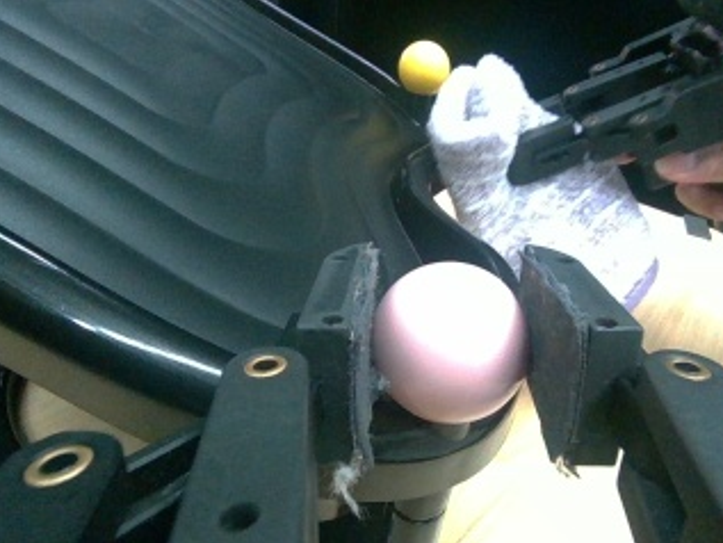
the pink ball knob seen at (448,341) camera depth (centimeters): 9
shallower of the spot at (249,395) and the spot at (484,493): spot at (249,395)
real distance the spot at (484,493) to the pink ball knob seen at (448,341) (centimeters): 15
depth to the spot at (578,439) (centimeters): 8
